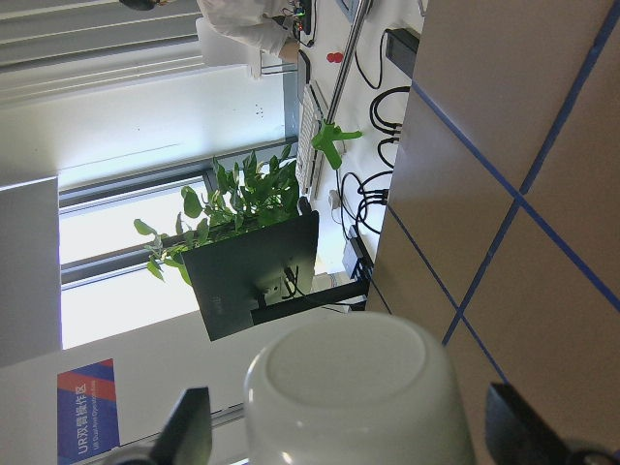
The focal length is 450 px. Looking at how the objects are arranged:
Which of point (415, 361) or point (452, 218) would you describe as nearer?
point (415, 361)

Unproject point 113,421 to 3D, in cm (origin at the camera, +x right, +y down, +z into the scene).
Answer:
(-103.0, 98.5, 233.7)

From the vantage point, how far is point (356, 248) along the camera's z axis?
1.182 m

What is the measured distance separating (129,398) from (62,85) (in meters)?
2.269

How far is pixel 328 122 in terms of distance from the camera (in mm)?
947

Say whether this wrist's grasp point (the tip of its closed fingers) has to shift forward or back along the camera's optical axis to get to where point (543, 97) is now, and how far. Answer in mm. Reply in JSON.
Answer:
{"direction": "forward", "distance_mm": 258}

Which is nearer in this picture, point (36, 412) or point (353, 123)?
point (353, 123)

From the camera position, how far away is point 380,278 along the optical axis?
94.4 cm

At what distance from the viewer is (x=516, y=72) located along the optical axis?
441 mm

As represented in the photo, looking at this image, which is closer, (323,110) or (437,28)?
(437,28)

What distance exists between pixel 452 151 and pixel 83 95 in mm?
3463

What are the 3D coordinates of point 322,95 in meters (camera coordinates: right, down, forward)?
(0.027, -0.362, 1.189)

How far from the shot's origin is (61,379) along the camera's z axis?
8.122ft

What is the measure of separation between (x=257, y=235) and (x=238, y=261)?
3.35 inches

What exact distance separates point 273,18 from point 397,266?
114.8 cm

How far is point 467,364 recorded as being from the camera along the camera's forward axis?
691 mm

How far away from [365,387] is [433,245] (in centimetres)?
60.5

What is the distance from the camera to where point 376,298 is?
995 millimetres

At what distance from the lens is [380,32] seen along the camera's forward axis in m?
0.818

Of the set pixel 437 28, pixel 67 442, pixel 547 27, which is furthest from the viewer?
pixel 67 442

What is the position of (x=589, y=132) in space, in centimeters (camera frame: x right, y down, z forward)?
(23.5, -8.5, 38.1)

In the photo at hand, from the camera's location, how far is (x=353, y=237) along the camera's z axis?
1.208 metres

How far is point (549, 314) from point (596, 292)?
7.7 centimetres

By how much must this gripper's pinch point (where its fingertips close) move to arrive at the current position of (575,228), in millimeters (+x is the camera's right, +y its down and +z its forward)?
(236, -62, 263)

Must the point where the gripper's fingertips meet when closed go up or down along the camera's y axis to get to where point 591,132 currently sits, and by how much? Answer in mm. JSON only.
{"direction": "up", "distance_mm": 143}

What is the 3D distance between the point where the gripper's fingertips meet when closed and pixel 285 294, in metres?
1.084

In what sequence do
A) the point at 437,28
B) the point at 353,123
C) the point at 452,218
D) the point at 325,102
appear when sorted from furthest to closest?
the point at 325,102 > the point at 353,123 > the point at 452,218 > the point at 437,28
